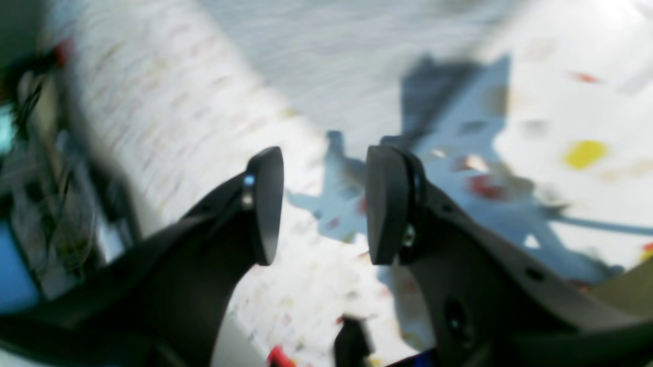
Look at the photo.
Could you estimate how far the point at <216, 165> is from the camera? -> About 257 mm.
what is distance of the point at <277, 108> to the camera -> About 186 mm.
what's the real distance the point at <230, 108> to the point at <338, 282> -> About 157 mm.
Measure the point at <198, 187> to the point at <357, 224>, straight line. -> About 205 mm.
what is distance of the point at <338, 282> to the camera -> About 198 mm.
